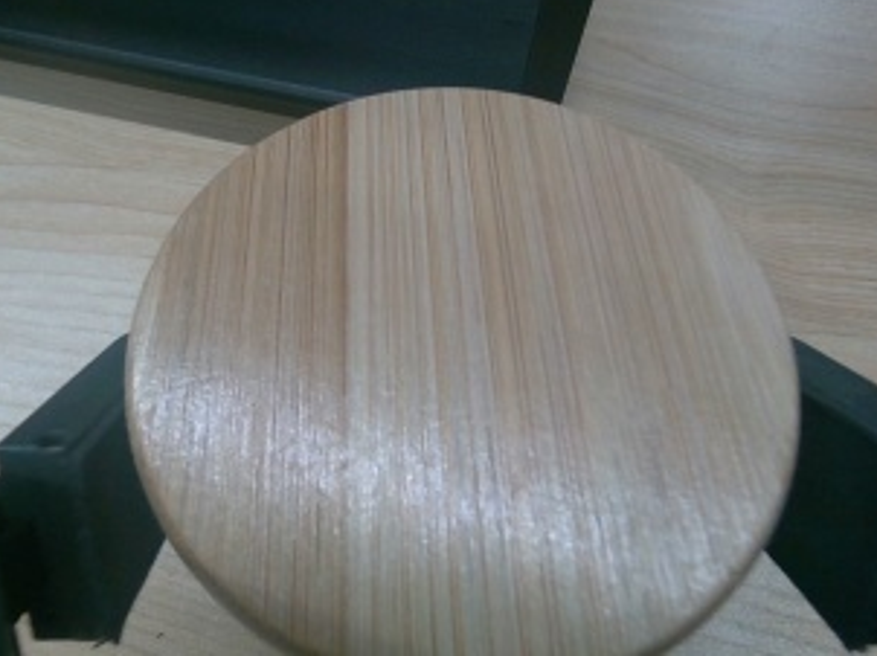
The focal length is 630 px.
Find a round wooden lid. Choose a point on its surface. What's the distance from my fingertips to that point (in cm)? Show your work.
Where the fingertips would meet: at (440, 343), depth ≈ 11.2 cm
Round wooden lid: at (460, 381), depth ≈ 5.3 cm
Forward = object depth - fingertip depth = 5.3 - 11.2 = -5.9 cm
Right of the fingertips ≈ -0.3 cm
Down from the fingertips ≈ 0.0 cm
Straight-line distance = √(forward² + right² + down²) = √((-5.9)² + (-0.3)² + 0.0²) = 5.9 cm
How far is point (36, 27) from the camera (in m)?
0.200
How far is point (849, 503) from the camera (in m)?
0.067
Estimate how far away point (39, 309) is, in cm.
16.4
